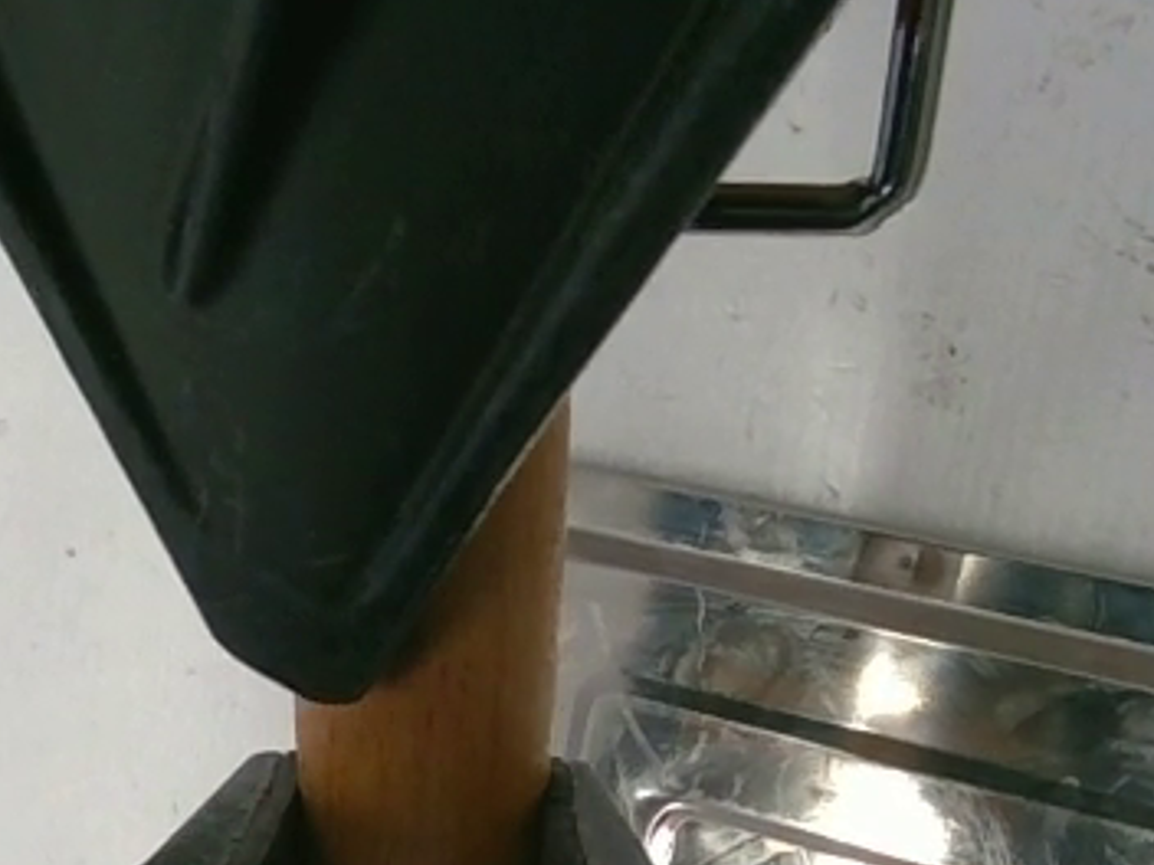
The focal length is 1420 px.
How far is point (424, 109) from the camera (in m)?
0.077
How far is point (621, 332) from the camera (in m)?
0.297
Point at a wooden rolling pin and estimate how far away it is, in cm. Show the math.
Pixel: (421, 755)
Opposite edges: (300, 755), (549, 770)
Size in pixels = sqrt((549 - 300)^2 + (770 - 755)^2) = 249 px
Physical size ≈ 2.3 cm
Depth = focal length * physical size / size in pixels = 1420 * 2.3 / 249 = 13.1 cm
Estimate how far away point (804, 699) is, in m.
0.290
